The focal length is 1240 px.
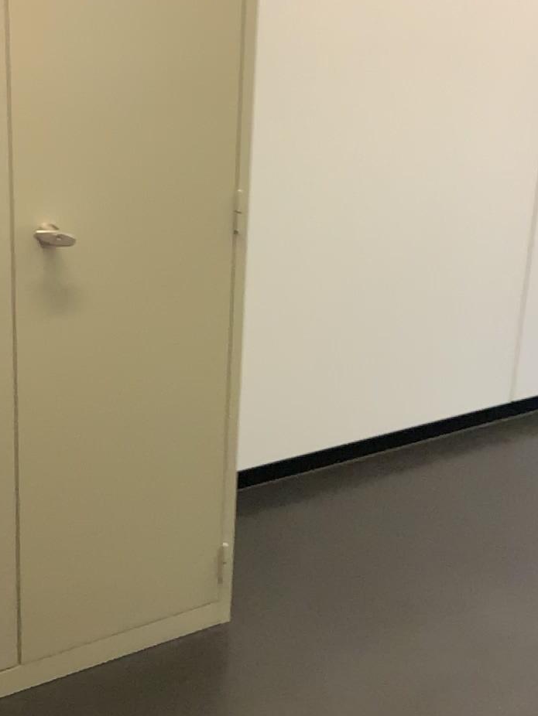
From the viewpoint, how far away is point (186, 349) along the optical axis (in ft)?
8.13

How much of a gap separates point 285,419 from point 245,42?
4.23ft

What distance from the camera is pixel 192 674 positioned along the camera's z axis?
102 inches

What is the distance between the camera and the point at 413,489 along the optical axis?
135 inches

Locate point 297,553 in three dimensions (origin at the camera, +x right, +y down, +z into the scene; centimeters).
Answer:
(7, 48, 309)

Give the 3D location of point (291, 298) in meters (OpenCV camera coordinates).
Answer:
(0.06, -0.16, 3.21)

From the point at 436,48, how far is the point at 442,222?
1.61ft

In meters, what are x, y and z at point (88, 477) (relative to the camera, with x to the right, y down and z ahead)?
(-0.35, 0.23, 2.45)

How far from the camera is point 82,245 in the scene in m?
2.26

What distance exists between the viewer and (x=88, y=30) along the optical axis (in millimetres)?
2120

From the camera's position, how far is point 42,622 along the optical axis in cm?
251

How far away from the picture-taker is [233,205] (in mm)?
2418

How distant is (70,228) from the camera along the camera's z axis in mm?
2235

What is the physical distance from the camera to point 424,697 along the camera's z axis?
257 centimetres
